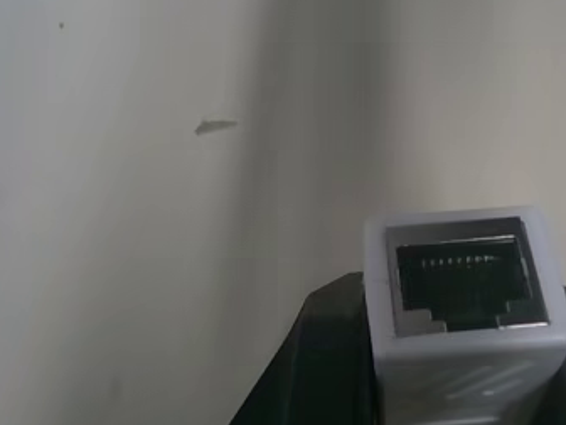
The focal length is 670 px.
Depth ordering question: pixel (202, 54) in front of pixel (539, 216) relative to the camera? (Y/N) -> N
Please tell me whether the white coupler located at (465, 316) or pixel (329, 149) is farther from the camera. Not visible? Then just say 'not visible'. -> Pixel (329, 149)
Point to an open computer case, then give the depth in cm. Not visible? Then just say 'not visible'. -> not visible
